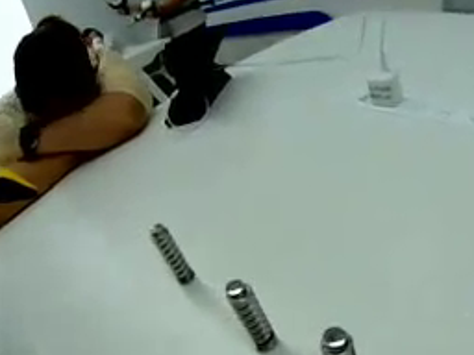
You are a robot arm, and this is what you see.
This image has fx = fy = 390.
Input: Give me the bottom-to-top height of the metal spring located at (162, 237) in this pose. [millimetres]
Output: Approx. 54 mm
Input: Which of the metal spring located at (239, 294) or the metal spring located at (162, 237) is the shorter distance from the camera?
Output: The metal spring located at (239, 294)
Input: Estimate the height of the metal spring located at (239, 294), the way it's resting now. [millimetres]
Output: Approx. 56 mm
